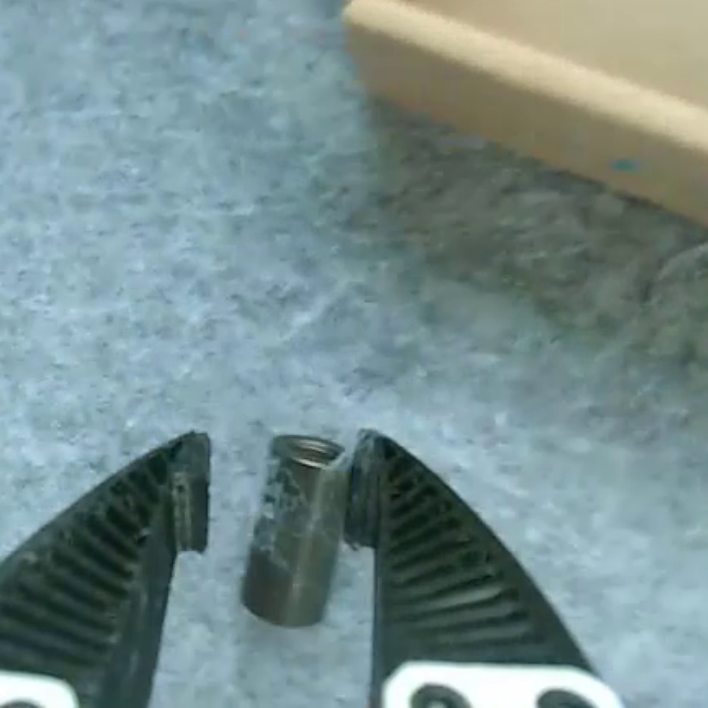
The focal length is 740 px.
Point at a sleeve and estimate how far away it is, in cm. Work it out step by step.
Location: (293, 551)
Edge pixels: (280, 625), (318, 437)
Size in pixels = sqrt((318 - 280)^2 + (625 - 437)^2) = 192 px
Real size ≈ 3.7 cm
Distance from the camera = focal length * real size / size in pixels = 740 * 3.7 / 192 = 14.3 cm
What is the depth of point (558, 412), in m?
0.145
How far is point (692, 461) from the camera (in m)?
0.141
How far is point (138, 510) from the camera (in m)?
0.104
